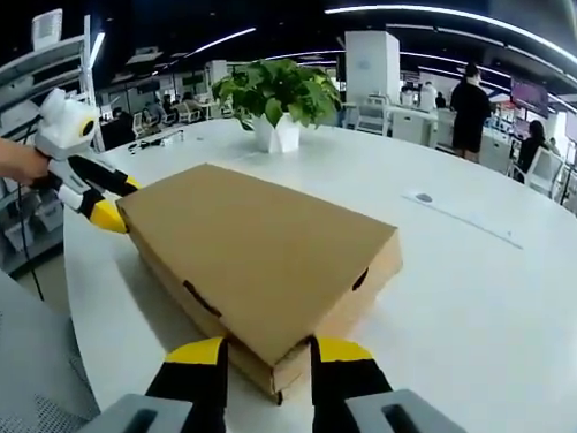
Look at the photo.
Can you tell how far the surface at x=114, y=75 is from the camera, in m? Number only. 4.311
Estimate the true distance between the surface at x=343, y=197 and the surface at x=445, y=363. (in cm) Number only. 34.2
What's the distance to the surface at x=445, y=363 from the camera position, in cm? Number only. 16.1
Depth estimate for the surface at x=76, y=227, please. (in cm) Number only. 38.5
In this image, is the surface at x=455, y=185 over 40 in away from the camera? no
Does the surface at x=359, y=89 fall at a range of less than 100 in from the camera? no
